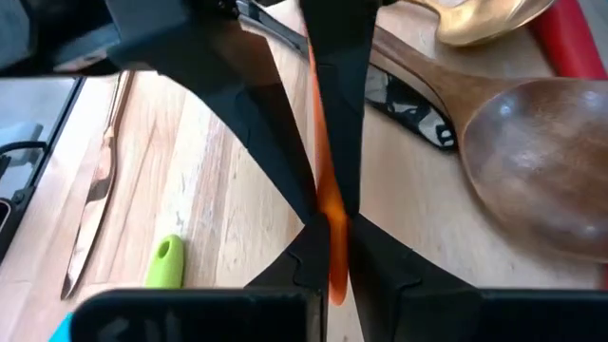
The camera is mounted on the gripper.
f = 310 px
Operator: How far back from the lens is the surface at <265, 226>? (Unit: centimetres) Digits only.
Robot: 14.9
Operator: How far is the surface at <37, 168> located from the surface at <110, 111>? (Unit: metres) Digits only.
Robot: 0.079
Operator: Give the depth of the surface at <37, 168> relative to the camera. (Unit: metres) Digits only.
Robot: 0.260
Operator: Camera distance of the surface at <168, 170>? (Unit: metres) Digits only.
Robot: 0.197
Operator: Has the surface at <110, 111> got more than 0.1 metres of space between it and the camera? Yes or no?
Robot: Yes
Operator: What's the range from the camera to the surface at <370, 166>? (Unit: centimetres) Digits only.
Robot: 14.3
